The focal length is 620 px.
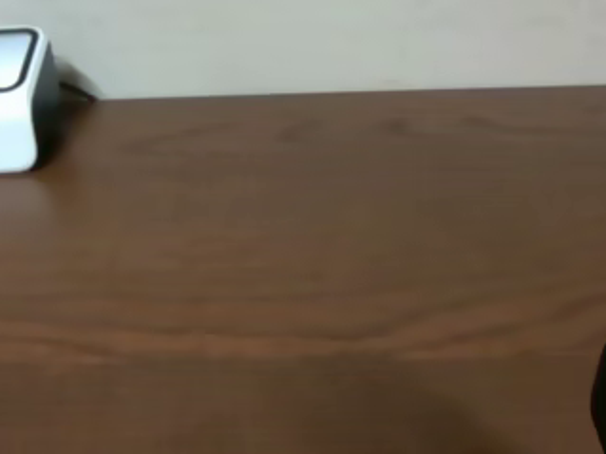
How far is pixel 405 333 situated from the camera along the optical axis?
1.111 ft

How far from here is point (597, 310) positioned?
354 millimetres

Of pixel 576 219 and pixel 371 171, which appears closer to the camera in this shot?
pixel 576 219

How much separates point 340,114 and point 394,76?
69 millimetres

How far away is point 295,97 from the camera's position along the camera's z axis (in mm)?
595

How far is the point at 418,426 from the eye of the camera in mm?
292

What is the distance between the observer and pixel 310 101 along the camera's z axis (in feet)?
1.921

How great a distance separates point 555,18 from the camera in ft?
1.830

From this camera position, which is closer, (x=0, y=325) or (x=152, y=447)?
(x=152, y=447)

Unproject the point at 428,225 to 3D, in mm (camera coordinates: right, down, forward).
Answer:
(83, -2, 420)

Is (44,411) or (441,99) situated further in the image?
(441,99)

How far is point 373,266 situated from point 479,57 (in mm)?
291

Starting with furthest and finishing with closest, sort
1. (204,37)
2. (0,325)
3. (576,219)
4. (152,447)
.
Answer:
1. (204,37)
2. (576,219)
3. (0,325)
4. (152,447)

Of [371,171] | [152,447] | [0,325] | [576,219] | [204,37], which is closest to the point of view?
[152,447]

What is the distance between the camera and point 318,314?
13.79 inches

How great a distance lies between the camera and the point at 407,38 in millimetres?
563

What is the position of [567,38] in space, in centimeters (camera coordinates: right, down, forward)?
(24.2, -17.3, 57.0)

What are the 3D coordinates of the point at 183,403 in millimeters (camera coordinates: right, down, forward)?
(-58, 85, 299)

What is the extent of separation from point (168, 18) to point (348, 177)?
23.1 centimetres

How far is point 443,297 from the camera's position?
0.363 meters

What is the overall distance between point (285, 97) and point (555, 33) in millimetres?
254

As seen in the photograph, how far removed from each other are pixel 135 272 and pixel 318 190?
14.9 centimetres

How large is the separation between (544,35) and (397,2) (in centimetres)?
14.0
